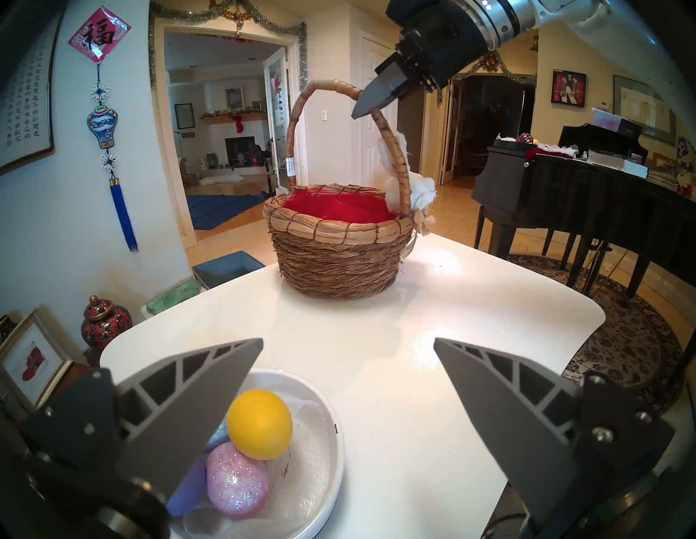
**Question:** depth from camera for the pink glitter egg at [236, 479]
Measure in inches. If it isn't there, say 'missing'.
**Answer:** 5.4 inches.

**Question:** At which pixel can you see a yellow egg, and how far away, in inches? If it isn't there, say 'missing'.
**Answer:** [260, 423], 5.9 inches

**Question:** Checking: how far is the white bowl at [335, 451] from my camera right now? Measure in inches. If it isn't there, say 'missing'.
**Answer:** 6.5 inches.

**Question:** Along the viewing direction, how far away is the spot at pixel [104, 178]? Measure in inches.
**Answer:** 37.1 inches.

